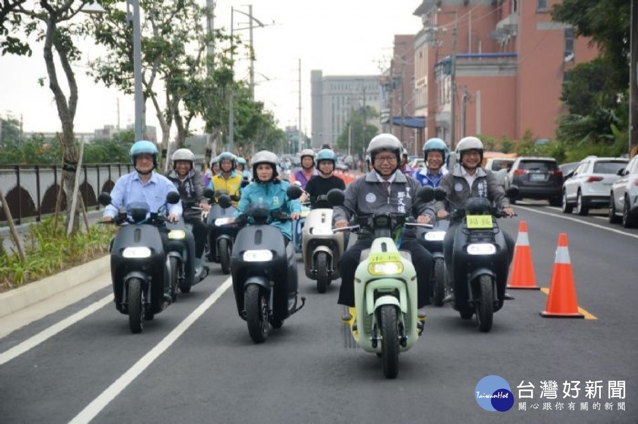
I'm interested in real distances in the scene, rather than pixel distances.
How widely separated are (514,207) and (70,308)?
28.3 m

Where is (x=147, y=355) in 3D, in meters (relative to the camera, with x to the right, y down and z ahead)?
(-1.44, 1.21, 9.53)

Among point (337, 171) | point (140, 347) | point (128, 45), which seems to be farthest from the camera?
point (337, 171)

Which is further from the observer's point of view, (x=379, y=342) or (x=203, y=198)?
(x=203, y=198)

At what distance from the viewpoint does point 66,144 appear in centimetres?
1930

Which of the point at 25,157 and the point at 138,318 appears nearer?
the point at 138,318

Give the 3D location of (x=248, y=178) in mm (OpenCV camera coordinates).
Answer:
(-1262, -610, 20391)

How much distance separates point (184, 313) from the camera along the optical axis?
486 inches

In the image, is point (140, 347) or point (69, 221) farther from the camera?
point (69, 221)

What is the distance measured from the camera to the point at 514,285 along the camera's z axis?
1444 cm

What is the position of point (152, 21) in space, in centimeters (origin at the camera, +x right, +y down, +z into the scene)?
(-520, -595, 3547)

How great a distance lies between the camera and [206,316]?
39.7 ft

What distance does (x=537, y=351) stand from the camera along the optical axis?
946cm

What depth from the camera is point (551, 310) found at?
38.4ft

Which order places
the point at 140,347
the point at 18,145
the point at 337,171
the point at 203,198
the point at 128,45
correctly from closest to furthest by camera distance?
the point at 140,347
the point at 203,198
the point at 128,45
the point at 18,145
the point at 337,171

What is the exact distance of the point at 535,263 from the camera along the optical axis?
18.1m

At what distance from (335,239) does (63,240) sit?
519 centimetres

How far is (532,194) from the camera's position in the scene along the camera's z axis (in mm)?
40375

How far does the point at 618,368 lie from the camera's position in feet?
28.2

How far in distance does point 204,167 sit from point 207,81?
15.7 feet

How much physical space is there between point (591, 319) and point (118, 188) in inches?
197

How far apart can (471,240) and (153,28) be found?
2637 cm

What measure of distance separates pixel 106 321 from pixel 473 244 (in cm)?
396
